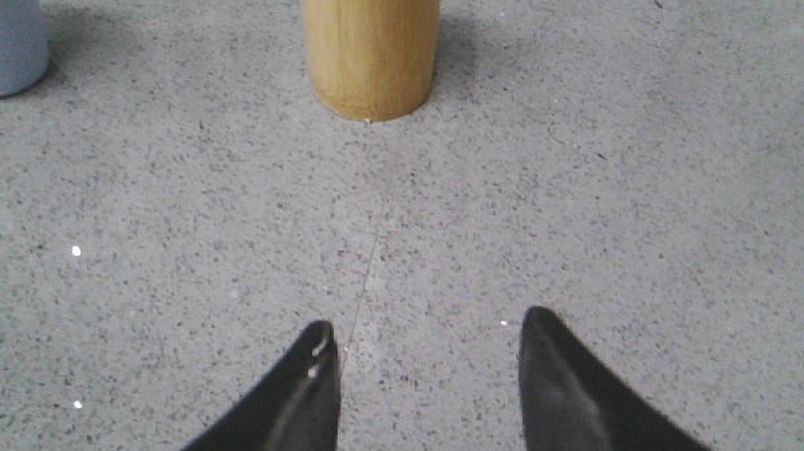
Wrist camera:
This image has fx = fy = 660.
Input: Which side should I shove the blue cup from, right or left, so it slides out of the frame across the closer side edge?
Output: right
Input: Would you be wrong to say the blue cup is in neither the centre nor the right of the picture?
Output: no
